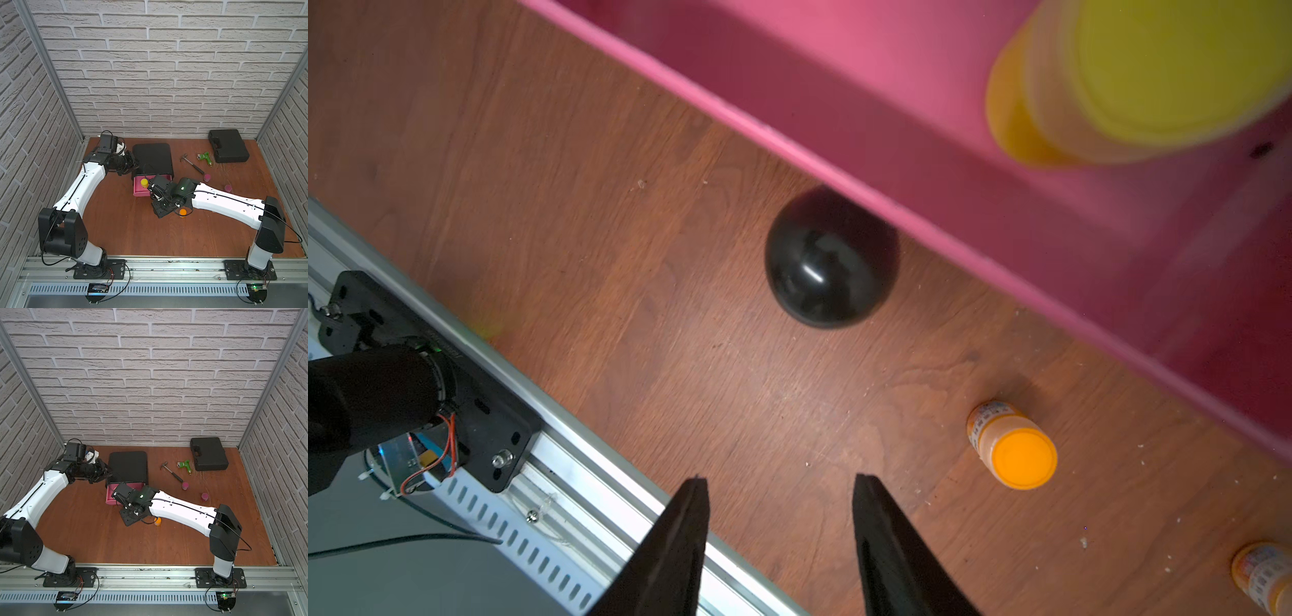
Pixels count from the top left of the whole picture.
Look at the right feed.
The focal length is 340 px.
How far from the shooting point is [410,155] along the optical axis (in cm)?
24.9

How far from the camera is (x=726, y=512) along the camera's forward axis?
250 mm

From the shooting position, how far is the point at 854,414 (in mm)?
227

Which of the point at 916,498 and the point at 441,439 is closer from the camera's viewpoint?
the point at 916,498

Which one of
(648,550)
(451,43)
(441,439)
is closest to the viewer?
(648,550)

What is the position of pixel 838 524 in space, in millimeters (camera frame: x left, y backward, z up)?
(-34, -239, -141)

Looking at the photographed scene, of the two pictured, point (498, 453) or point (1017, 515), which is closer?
point (1017, 515)

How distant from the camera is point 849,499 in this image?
0.235m

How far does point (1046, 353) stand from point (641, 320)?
260 mm

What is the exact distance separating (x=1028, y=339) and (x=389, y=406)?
407mm

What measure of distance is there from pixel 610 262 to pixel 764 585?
0.242 m

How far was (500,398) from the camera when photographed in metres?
0.256

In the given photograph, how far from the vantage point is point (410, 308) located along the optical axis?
0.267 metres

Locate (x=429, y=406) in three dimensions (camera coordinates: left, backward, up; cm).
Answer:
(26.0, -24.8, -6.9)

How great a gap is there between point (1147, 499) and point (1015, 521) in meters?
0.075

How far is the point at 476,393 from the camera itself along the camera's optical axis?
26.0 centimetres

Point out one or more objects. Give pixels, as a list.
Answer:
- open pink drawer (921,160)
- round black knob (834,255)

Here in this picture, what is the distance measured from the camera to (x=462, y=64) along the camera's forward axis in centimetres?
23.6
